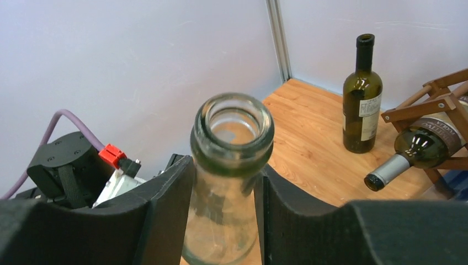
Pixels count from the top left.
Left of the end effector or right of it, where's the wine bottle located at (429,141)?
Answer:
right
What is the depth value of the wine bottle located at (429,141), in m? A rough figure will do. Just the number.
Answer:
0.37
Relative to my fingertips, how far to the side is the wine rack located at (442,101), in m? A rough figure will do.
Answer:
0.31 right
